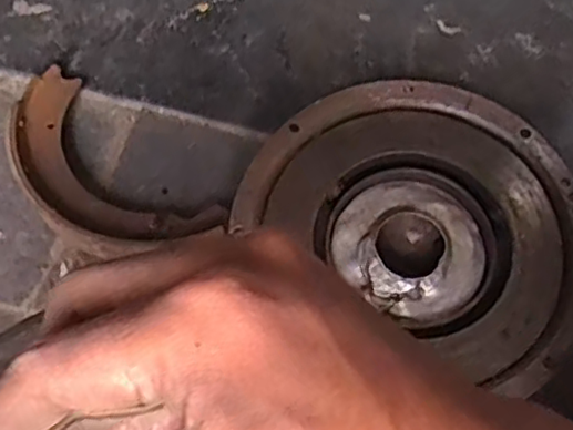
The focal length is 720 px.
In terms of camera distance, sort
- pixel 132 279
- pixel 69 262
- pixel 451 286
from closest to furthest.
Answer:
pixel 132 279, pixel 451 286, pixel 69 262

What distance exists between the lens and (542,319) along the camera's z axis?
0.499m

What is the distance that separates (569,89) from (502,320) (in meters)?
0.265

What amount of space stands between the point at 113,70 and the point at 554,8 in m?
0.418

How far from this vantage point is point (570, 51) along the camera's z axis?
665 mm

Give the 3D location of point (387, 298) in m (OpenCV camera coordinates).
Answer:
(0.076, 0.063, 0.535)

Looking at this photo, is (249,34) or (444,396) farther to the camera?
(249,34)

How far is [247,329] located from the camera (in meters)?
0.154

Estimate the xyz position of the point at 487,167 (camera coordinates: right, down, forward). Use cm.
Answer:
(15.6, -3.7, 55.4)

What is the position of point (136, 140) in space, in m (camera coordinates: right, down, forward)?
(-0.130, -0.065, 0.633)

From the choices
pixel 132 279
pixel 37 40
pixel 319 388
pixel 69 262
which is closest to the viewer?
pixel 319 388

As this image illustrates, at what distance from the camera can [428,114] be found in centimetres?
57.3

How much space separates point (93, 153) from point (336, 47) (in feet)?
0.790

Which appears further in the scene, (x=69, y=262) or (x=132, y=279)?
(x=69, y=262)

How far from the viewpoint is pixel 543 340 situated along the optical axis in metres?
0.494

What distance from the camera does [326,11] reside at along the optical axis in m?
0.689

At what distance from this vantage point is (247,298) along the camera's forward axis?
157mm

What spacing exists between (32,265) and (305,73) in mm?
290

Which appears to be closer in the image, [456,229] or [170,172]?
[456,229]

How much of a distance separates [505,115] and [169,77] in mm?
299

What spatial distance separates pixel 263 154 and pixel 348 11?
0.705 ft

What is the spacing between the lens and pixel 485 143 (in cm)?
56.1

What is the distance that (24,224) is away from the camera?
23.99 inches
